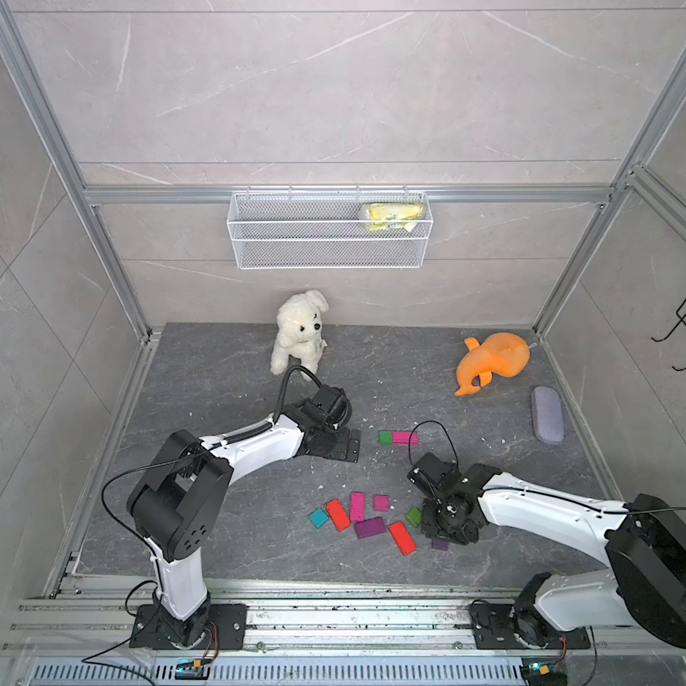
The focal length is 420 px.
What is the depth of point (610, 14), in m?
0.710
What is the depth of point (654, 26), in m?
0.722
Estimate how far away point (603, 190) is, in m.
0.937
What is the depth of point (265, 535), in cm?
86.1
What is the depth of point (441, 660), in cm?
72.2
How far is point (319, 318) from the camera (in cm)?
102.2
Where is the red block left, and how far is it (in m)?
(341, 519), 0.874 m
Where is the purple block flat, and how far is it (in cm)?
(374, 525), 86.7 cm
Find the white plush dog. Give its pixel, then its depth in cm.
(299, 316), 98.2 cm
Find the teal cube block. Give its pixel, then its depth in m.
(318, 518), 0.869 m
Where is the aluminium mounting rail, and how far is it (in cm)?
(297, 635), 74.3 cm
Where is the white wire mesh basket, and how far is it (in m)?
(357, 230), 0.911 m
